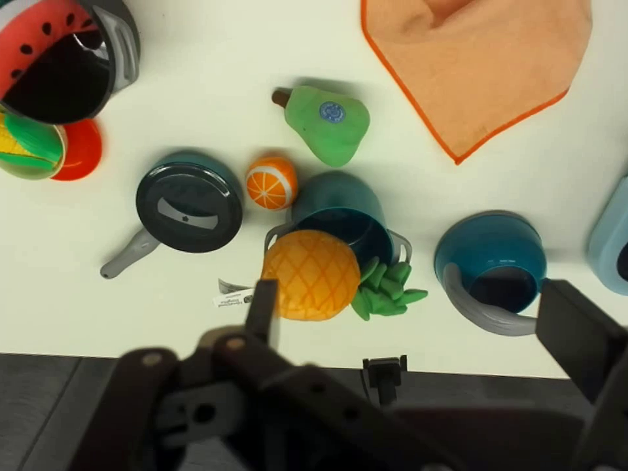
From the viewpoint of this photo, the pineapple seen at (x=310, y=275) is 41.4 centimeters away.
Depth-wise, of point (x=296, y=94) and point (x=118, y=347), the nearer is point (x=296, y=94).
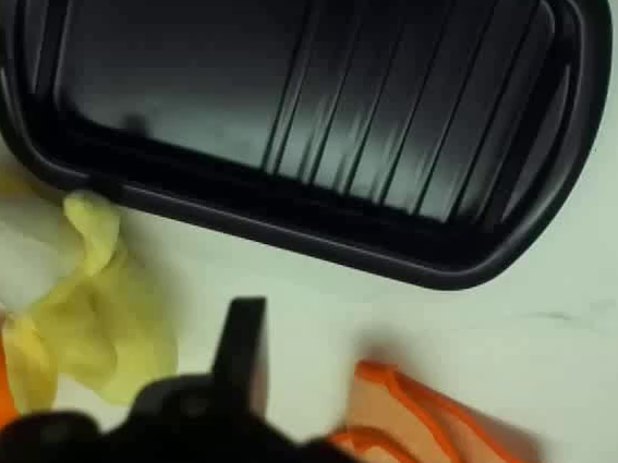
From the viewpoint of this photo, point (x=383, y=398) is 41.0 centimeters away.
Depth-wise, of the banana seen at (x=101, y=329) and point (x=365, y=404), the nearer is the banana seen at (x=101, y=329).
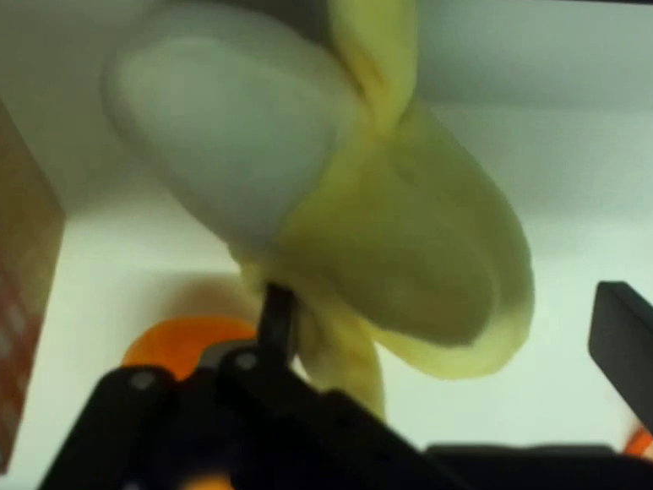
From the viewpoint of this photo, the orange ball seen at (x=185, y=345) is 17.8 centimeters away.
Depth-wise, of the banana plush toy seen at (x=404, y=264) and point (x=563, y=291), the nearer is the banana plush toy seen at (x=404, y=264).
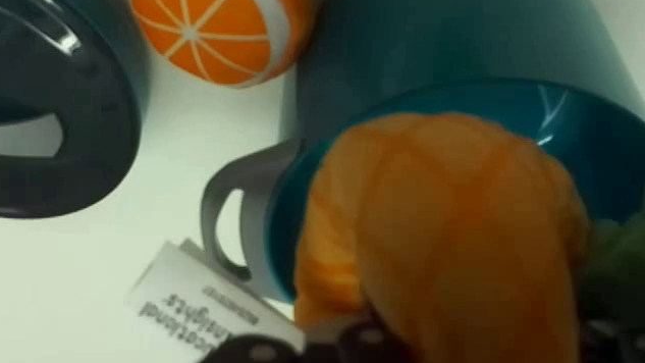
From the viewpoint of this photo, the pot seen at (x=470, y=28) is 19.2 centimeters away.
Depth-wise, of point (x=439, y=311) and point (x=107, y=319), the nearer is point (x=439, y=311).
